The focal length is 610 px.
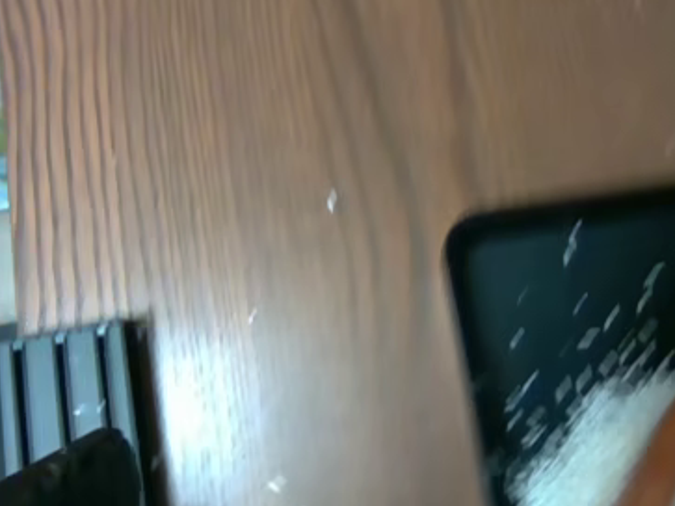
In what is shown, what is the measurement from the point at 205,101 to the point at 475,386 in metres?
0.219

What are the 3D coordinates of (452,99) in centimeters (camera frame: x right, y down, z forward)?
(6.8, -9.0, 34.6)

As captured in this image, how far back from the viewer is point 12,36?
36.7 centimetres

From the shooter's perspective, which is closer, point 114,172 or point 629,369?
point 629,369

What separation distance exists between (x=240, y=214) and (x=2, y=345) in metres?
0.131

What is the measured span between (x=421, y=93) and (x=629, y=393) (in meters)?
0.205

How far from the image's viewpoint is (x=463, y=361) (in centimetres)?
32.0

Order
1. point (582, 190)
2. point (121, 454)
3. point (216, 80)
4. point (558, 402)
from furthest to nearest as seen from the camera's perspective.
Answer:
point (216, 80)
point (582, 190)
point (558, 402)
point (121, 454)

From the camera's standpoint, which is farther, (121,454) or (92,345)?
(92,345)

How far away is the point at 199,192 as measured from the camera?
34.5 centimetres

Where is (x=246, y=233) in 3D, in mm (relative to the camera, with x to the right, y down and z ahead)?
(-49, -11, 340)

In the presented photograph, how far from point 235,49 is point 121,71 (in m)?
0.065

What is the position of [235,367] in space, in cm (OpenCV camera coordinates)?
(-5.3, 6.0, 32.9)

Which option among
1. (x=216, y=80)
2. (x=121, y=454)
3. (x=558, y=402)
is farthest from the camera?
(x=216, y=80)

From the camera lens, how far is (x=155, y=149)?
350mm

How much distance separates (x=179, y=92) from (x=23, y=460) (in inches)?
8.06

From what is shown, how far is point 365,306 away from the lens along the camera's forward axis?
0.330 metres

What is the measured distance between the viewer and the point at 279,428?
32.2 cm

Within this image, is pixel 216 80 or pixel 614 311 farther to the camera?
pixel 216 80

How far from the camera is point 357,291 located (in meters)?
0.332

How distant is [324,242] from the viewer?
1.107 ft

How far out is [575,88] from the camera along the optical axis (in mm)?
344

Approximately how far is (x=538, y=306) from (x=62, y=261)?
0.258 meters
